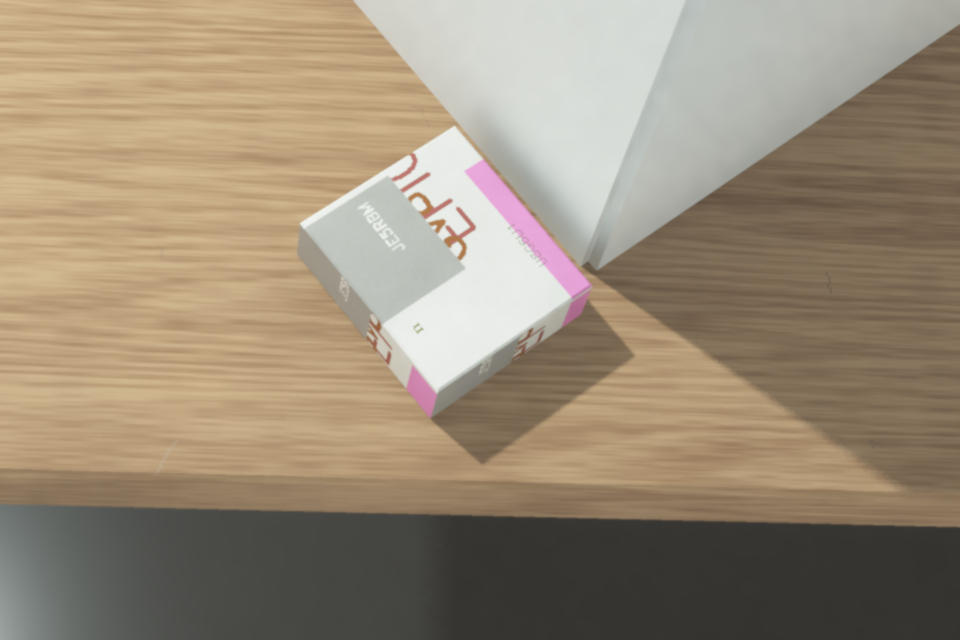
(1) Depth estimate for the box at pixel (442,270), please.
A) 95 millimeters
B) 649 millimeters
C) 181 millimeters
D) 342 millimeters
Solution: B)
(2) What's the distance to the spot at pixel (501,102) from the camera position?
A) 380 millimeters
B) 663 millimeters
Solution: B)
(3) The box at pixel (442,270) from the spot at pixel (740,57), distance?
A) 209 millimeters
B) 359 millimeters
C) 616 millimeters
D) 121 millimeters
Solution: D)
(4) Okay, the spot at pixel (729,163) versus the spot at pixel (740,57): which one's closer to the camera?
A) the spot at pixel (740,57)
B) the spot at pixel (729,163)
Solution: A)
(5) What's the z-distance of the spot at pixel (603,165) from the camera?
A) 628 millimeters
B) 938 millimeters
C) 420 millimeters
D) 281 millimeters
Solution: A)
(6) Say the depth of the spot at pixel (470,257).
A) 1303 millimeters
B) 652 millimeters
C) 5210 millimeters
D) 2606 millimeters
Solution: B)
